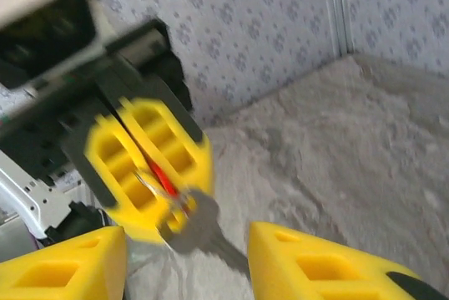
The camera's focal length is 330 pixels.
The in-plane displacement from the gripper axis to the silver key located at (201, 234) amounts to 0.006 metres right and 0.026 metres down.
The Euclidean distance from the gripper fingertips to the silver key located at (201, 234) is 0.038 metres.
